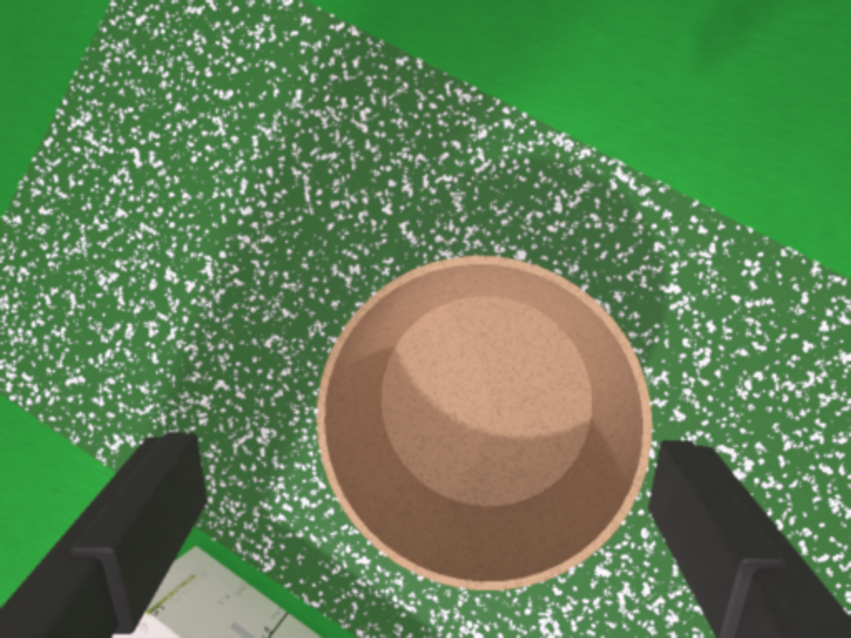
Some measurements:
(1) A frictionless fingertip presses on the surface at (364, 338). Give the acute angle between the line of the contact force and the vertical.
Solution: approx. 83 deg
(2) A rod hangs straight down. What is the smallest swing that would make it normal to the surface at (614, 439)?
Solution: approx. 80 deg
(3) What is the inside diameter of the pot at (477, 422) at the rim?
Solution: approx. 16.0 cm
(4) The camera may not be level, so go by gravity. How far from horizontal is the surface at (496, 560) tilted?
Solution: approx. 85 deg
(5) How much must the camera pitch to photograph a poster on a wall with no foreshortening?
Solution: approx. 81 deg
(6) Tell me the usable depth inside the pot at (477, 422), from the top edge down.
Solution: approx. 7.7 cm
